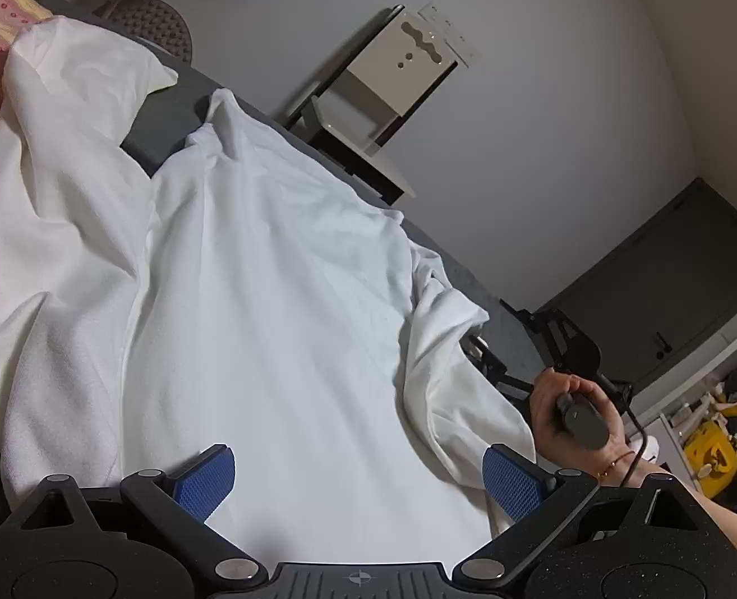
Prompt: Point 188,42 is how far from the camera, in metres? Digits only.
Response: 1.21

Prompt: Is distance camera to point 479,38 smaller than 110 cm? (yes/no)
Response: no

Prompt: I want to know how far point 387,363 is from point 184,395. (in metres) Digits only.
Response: 0.18

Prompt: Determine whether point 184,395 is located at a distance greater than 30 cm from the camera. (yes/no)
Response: no

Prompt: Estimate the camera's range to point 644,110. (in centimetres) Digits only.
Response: 181

